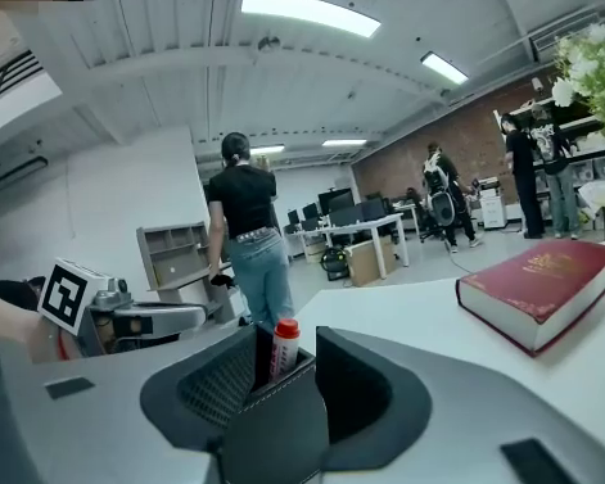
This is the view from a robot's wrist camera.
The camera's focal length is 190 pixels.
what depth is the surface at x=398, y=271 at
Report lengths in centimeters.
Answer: 258 centimeters.
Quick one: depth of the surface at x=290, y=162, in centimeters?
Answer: 462 centimeters.
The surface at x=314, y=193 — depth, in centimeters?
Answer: 493 centimeters.
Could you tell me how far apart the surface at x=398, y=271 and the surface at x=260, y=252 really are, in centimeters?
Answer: 223 centimeters.
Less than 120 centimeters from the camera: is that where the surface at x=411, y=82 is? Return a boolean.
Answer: False
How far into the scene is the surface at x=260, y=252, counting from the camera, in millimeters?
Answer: 1028 millimeters.
